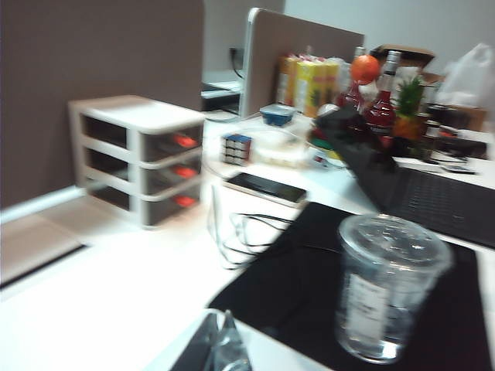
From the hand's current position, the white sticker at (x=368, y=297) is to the right.
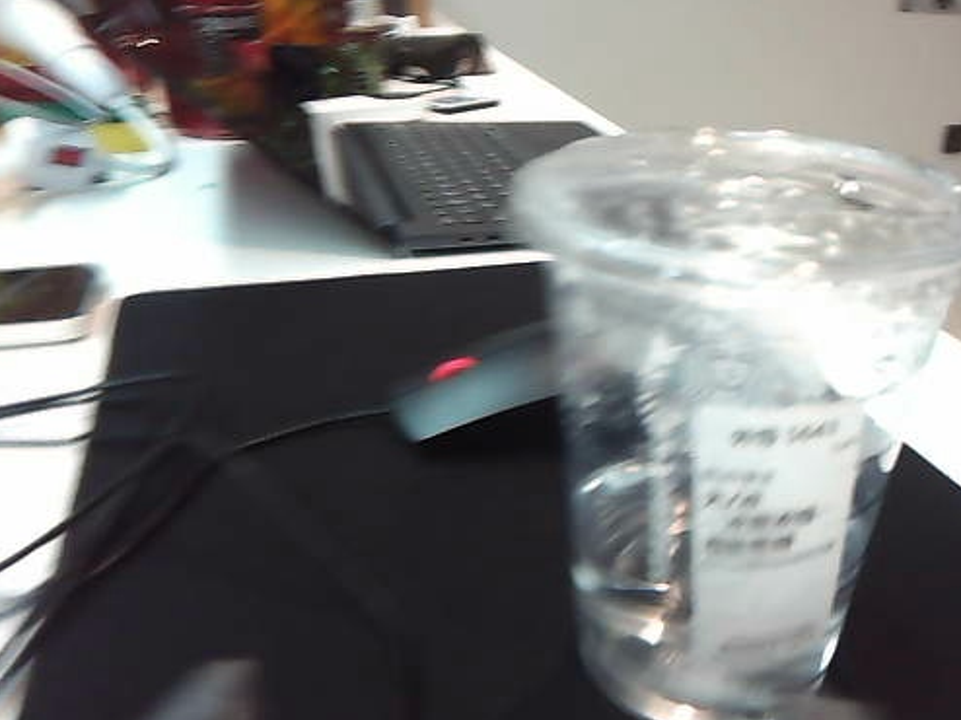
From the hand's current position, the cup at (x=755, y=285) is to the right.
